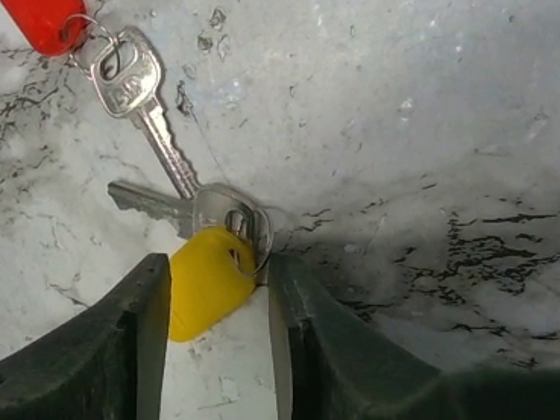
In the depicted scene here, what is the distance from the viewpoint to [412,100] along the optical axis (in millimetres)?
126

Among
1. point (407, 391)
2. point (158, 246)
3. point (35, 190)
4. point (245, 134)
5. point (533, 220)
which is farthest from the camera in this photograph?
point (35, 190)

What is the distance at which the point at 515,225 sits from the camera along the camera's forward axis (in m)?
0.122

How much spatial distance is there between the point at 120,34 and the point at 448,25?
0.292 ft

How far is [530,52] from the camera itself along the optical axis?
0.112 m

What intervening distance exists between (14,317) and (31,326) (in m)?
0.010

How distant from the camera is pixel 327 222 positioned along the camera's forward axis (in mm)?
144

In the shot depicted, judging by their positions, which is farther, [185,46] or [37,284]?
[37,284]

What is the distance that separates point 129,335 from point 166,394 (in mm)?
107

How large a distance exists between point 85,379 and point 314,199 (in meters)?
0.081

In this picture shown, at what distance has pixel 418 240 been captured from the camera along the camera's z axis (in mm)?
134

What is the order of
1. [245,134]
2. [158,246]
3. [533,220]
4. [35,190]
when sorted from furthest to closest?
[35,190]
[158,246]
[245,134]
[533,220]

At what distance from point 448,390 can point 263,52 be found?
0.117 m

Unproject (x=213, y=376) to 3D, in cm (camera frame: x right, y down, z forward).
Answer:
(-2.0, 5.0, 17.9)

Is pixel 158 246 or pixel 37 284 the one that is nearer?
pixel 158 246

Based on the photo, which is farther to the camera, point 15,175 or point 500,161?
point 15,175

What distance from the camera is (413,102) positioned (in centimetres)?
12.6

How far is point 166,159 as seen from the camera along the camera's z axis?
0.538ft

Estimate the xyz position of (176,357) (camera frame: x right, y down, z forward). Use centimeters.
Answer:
(-3.2, 4.5, 18.5)

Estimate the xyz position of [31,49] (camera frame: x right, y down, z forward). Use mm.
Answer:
(-79, -51, 183)

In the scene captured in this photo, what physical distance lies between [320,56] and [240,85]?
2.3 cm

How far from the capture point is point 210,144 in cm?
15.6

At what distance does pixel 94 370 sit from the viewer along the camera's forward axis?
78mm
